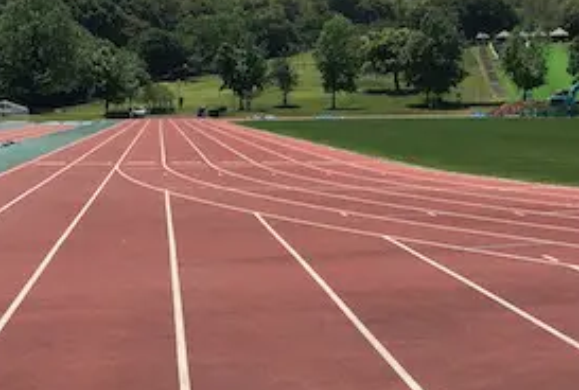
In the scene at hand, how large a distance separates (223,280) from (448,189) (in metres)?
13.0

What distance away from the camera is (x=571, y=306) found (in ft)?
35.0

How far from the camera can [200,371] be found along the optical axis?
799cm

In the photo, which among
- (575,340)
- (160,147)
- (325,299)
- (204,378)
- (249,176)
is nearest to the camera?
(204,378)

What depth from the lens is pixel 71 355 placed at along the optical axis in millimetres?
8410

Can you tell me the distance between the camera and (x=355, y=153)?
3926 centimetres

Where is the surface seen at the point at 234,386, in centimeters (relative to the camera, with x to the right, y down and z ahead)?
(-43, 150, 756)

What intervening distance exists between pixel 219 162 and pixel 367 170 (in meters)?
6.72

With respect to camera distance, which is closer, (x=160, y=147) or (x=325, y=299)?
(x=325, y=299)

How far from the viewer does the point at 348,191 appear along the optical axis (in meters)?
23.8

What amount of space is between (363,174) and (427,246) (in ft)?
46.4

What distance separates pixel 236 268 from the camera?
42.9ft

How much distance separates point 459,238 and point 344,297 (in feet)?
17.2

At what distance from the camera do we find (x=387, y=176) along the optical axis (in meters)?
28.2

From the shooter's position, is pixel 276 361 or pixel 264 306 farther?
pixel 264 306

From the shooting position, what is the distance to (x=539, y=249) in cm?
1476

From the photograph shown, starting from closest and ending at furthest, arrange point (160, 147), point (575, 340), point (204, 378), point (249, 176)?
point (204, 378), point (575, 340), point (249, 176), point (160, 147)

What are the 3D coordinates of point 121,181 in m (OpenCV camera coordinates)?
(-4.69, -0.38, 26.97)

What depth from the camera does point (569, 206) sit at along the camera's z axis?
2032 centimetres

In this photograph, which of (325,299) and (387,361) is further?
(325,299)

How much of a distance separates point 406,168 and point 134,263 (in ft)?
62.8

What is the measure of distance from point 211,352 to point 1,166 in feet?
83.6

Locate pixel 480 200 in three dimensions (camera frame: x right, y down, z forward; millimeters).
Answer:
(4130, 127, 21773)
